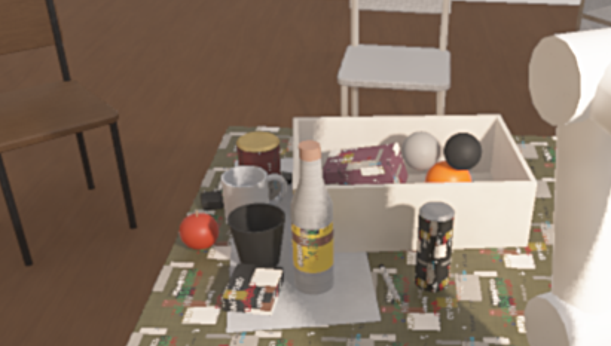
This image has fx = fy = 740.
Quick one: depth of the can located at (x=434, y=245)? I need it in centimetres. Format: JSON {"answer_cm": 103.7}
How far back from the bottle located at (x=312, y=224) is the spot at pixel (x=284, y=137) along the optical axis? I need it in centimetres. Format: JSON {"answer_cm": 53.6}
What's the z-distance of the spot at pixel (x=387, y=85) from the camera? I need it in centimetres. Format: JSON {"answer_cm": 287.4}
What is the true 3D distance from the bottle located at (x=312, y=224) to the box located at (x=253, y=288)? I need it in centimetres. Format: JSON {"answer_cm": 13.1}
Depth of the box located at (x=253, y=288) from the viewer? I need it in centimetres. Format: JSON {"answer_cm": 106.4}
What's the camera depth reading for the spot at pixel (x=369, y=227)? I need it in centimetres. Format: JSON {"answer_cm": 116.2}
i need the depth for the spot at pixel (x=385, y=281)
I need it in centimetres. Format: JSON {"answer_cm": 110.4}
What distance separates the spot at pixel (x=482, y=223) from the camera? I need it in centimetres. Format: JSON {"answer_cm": 115.9}
